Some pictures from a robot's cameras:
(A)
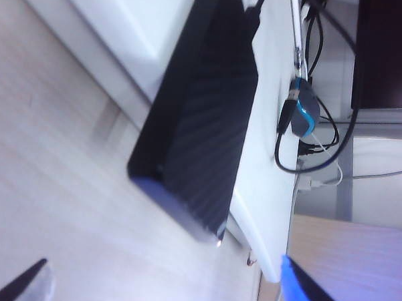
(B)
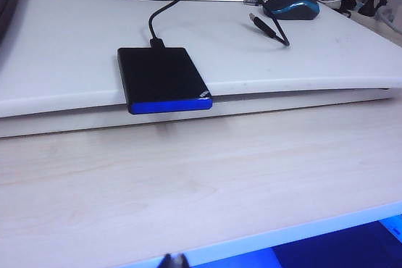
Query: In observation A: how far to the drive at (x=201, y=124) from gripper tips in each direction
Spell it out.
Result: One centimetre to the right / three centimetres up / five centimetres forward
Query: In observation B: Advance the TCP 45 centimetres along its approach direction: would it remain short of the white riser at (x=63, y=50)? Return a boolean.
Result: False
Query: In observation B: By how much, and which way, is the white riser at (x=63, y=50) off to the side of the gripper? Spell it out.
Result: Fifteen centimetres to the left
